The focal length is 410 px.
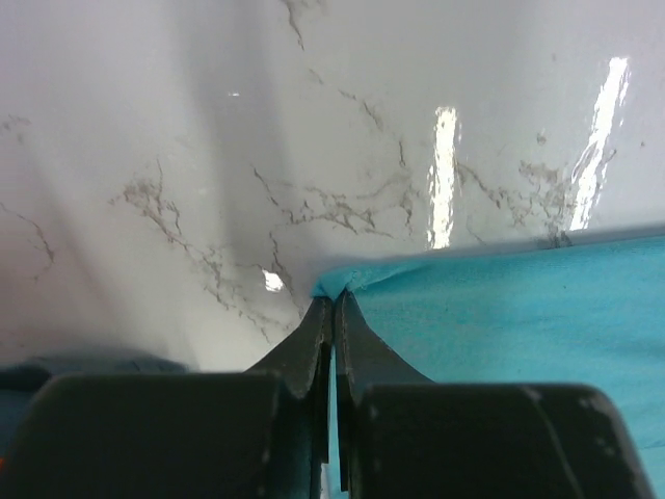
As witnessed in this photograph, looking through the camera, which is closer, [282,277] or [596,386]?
[282,277]

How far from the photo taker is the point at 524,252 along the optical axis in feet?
0.497

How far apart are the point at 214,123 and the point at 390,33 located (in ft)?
0.181

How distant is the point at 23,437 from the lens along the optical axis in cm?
3.1

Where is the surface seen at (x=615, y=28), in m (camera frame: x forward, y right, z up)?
(0.116, 0.079, 0.064)

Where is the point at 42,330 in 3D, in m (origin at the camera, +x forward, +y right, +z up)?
(0.147, -0.108, -0.029)

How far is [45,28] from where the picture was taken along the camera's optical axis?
0.102 meters

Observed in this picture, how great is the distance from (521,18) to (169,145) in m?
0.106

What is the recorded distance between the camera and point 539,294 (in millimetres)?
159

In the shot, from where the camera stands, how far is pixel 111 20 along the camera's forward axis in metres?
0.102

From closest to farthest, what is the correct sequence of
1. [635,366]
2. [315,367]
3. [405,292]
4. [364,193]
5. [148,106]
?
[315,367], [148,106], [364,193], [405,292], [635,366]

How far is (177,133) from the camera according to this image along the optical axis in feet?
0.387

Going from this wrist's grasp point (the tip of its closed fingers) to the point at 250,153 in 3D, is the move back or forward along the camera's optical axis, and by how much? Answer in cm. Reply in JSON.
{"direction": "back", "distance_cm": 2.6}

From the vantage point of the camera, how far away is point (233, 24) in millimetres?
106

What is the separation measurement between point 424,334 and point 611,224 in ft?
0.265

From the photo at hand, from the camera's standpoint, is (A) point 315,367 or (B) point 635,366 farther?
(B) point 635,366

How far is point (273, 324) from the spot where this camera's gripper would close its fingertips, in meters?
0.026

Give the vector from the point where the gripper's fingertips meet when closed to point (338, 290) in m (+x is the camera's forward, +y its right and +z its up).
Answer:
(0.001, 0.002, 0.004)

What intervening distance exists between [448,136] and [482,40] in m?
0.028

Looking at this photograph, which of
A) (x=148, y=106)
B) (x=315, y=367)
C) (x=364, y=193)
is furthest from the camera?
(x=364, y=193)

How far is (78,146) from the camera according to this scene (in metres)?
0.117

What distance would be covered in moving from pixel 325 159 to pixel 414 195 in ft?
0.105

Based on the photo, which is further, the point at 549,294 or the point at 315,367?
the point at 549,294

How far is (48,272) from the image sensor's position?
0.446 feet

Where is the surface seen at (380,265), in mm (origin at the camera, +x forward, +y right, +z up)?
(148, 15, -5)

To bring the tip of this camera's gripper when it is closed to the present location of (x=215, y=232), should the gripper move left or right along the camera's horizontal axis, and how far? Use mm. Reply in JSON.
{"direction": "left", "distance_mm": 39}

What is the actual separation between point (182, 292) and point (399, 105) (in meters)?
0.097
